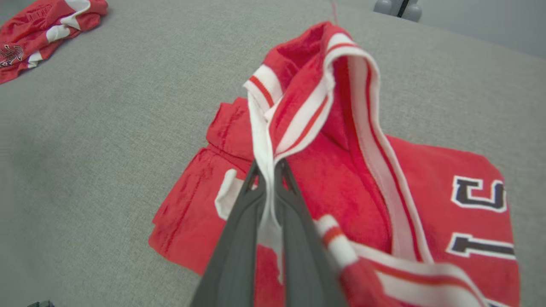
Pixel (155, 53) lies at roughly 27 cm from the camera.
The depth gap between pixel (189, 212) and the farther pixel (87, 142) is 6 cm.
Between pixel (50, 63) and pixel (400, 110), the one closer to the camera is pixel (400, 110).
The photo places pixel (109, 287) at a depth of 17 cm.
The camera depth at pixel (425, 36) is 26 cm.
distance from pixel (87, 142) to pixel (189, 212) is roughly 16 cm
